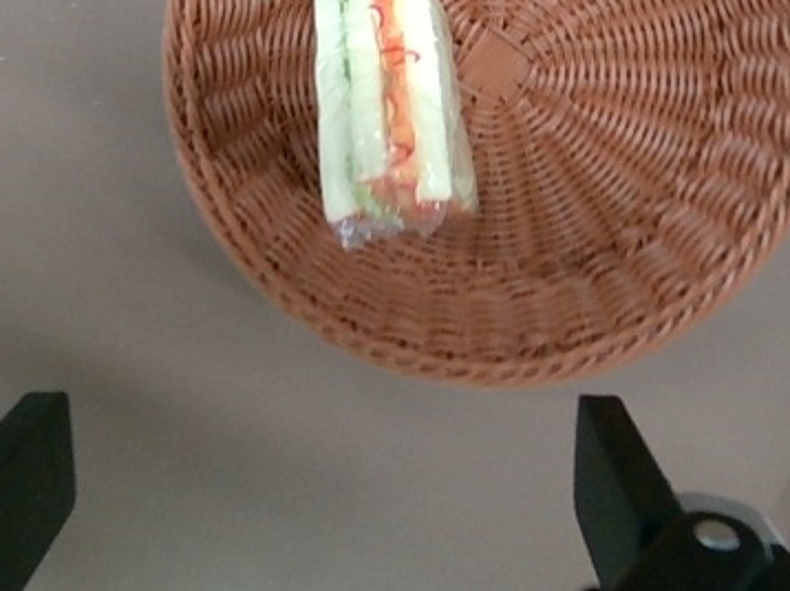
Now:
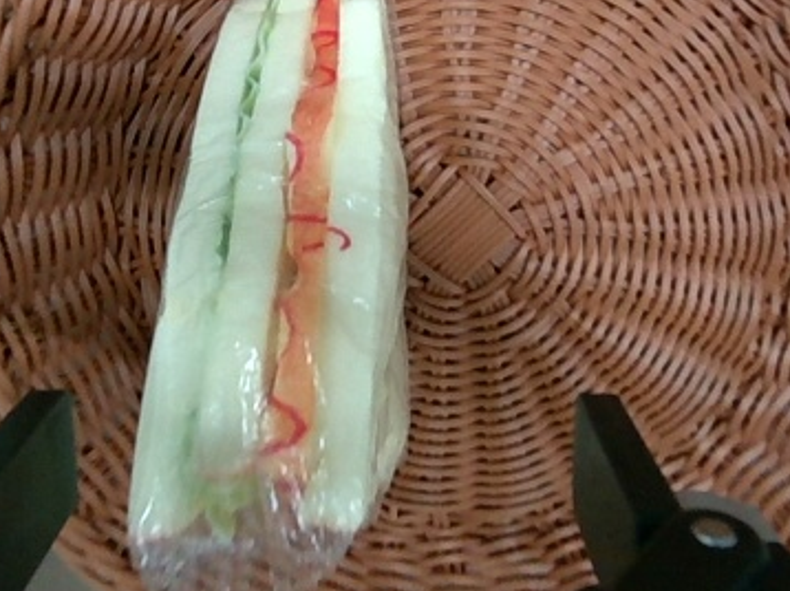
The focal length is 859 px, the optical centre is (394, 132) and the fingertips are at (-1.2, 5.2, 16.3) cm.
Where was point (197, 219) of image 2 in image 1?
[329, 60]
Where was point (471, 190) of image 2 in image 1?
[493, 34]
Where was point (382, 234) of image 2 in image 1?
[438, 50]
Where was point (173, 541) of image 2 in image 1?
[352, 220]
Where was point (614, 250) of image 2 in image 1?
[594, 58]
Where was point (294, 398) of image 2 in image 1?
[402, 138]
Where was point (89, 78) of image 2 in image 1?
[239, 2]
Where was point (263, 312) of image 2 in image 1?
[377, 99]
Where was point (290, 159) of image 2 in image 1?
[376, 19]
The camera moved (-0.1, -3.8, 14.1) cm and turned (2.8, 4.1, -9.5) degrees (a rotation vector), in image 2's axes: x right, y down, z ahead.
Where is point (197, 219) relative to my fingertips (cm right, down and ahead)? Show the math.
Match in image 1: (329, 60)
Lens distortion: small
Corrected for the turn = (329, 60) rotated by (-2.8, -4.1, 9.5) degrees = (277, 87)
Parallax in y = 87 - 219 = -132 px
Pixels from centre = 87 - 132 = -45 px
Depth = (focal length * move down - pixels from centre * move ahead) / parallax = (859 * (-3.8) - (-45) * 14.1) / (-132) = (-3264.2 - (-634.5)) / (-132) = -2629.7 / (-132) = 19.9 cm
Right of the camera = (x - centre x) * depth / focal length = (197 - 394) * 19.9 / 859 = -4.6 cm
Down from the camera = (y - centre y) * depth / focal length = (219 - 132) * 19.9 / 859 = 2.0 cm
Offset = (right, down, depth) - fingertips = (-4.6, 2.0, 19.9) - (-1.2, 5.2, 16.3) = (-3.4, -3.2, 3.6) cm
Between the fingers? no
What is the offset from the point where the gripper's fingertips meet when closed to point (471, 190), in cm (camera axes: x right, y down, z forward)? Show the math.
Match in image 1: (493, 34)
Lens distortion: small
Corrected for the turn = (493, 34) rotated by (-2.8, -4.1, 9.5) degrees = (442, 89)
Parallax in y = 89 - 190 = -101 px
Pixels from centre = 89 - 132 = -43 px
Depth = (focal length * move down - pixels from centre * move ahead) / parallax = (859 * (-3.8) - (-43) * 14.1) / (-101) = (-3264.2 - (-606.3)) / (-101) = -2657.9 / (-101) = 26.3 cm
Right of the camera = (x - centre x) * depth / focal length = (471 - 394) * 26.3 / 859 = 2.4 cm
Down from the camera = (y - centre y) * depth / focal length = (190 - 132) * 26.3 / 859 = 1.8 cm
Offset = (right, down, depth) - fingertips = (2.4, 1.8, 26.3) - (-1.2, 5.2, 16.3) = (3.6, -3.4, 10.0) cm
Between the fingers? no
